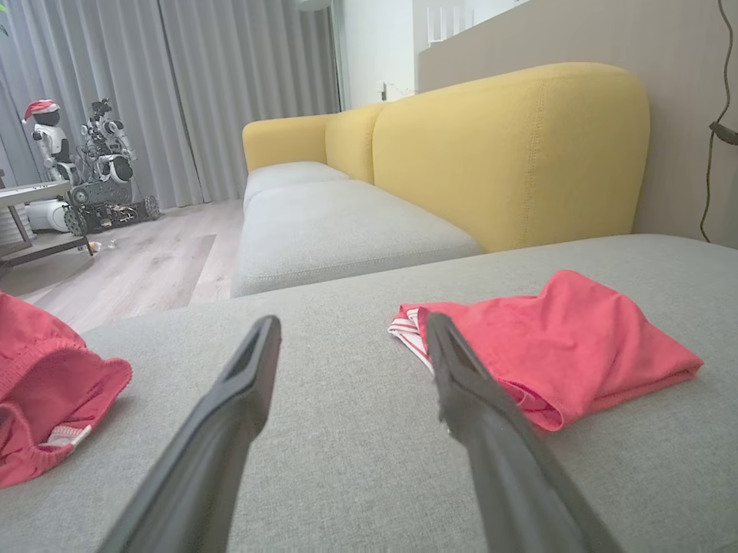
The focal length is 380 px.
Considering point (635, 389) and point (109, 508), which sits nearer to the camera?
point (109, 508)

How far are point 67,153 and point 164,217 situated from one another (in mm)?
944

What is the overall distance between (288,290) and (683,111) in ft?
2.675

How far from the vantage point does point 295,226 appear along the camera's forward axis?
934 mm

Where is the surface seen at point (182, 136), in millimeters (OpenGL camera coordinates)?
(-1706, 1287, -3386)

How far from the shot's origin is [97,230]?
9.234 feet

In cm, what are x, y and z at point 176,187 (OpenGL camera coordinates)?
(-182.8, 85.3, -349.9)

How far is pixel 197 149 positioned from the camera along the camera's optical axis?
3.462 meters

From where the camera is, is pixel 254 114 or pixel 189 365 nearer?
pixel 189 365

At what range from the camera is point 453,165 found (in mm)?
1005

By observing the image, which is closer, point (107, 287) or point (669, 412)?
point (669, 412)

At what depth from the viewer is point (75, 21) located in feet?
9.540

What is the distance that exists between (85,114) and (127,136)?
14.24 inches

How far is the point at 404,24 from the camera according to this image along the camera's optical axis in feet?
6.473

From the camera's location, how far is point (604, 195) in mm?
806

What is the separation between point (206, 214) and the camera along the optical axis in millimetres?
3079

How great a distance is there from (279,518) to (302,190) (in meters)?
1.315
